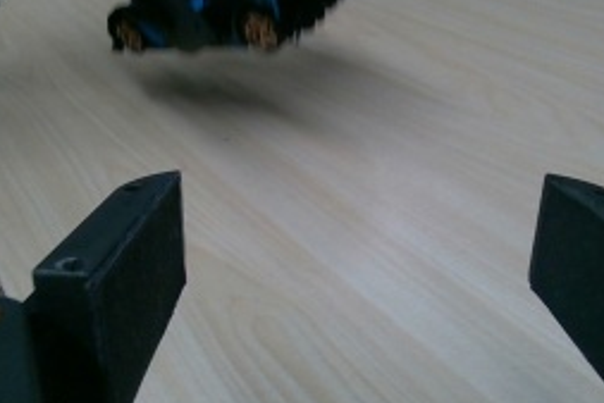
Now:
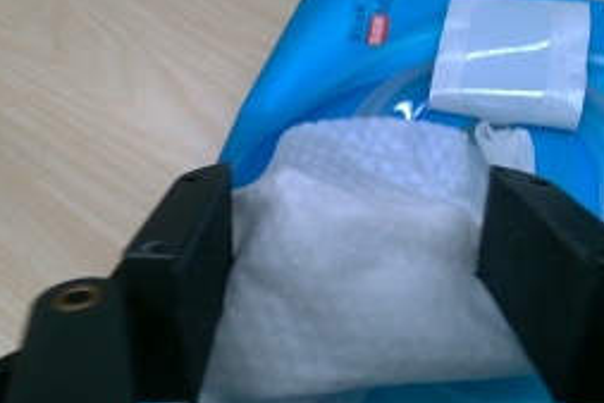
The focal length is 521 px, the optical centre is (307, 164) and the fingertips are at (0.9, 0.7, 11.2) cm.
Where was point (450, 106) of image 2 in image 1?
out of view
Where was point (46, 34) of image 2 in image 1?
[483, 101]
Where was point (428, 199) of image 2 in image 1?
out of view
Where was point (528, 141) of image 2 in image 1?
out of view
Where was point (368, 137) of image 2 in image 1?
out of view
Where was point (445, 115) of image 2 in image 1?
out of view
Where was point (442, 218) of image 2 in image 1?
out of view
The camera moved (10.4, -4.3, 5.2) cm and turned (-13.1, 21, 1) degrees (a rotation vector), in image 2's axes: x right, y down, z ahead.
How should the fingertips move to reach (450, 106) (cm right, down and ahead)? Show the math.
Match in image 1: out of view, so can't triangulate
Depth ≈ 14.4 cm
Right of the camera = (x - centre x) × depth / focal length = (450 - 307) × 14.4 / 521 = 4.0 cm
Down from the camera = (y - centre y) × depth / focal length = (106 - 164) × 14.4 / 521 = -1.6 cm
Offset = (right, down, depth) - fingertips = (4.0, -1.6, 14.4) - (0.9, 0.7, 11.2) = (3.1, -2.3, 3.2) cm
If I closed now, would that point be between the fingertips? no
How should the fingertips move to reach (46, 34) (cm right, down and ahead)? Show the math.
Match in image 1: (483, 101)
Lens distortion: small
Without the rotation = (483, 101) rotated by (13.1, -21, -1) degrees = (287, -21)
Shift in x = 287 - 46 = 241 px
Pixels from centre = 287 - 307 = -20 px
Depth = (focal length × move right - pixels from centre × move ahead) / shift = (521 × 10.4 - (-20) × 5.2) / 241 = (5418.4 - (-104)) / 241 = 5522.4 / 241 = 22.9 cm
Right of the camera ≈ -11.6 cm
Down from the camera ≈ -5.8 cm
Offset = (right, down, depth) - fingertips = (-11.6, -5.8, 22.9) - (0.9, 0.7, 11.2) = (-12.5, -6.5, 11.7) cm
If I closed now, would that point be between the fingertips? no
